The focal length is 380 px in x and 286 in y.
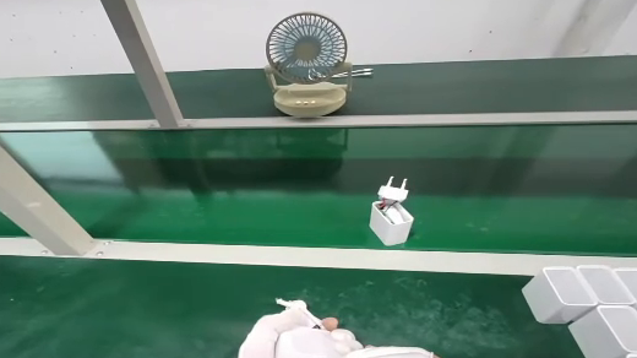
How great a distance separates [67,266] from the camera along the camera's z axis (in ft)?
1.555

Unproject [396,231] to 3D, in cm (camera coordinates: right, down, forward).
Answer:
(9.7, 8.9, 48.8)

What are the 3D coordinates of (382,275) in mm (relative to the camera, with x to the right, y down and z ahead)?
(78, 156, 455)

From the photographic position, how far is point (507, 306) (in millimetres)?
416

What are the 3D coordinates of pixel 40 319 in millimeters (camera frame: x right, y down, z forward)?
(-331, 216, 393)

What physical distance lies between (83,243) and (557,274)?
1.884ft

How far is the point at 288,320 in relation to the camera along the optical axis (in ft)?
1.022

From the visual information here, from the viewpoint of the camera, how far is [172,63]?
2479 mm

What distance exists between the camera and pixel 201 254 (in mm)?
490

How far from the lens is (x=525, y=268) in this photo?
0.482 meters

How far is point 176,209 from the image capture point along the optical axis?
592 mm

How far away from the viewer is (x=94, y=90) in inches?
44.95

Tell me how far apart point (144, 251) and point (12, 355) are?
0.212 meters

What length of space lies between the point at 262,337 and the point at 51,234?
32.9cm

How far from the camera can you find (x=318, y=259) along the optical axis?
487mm
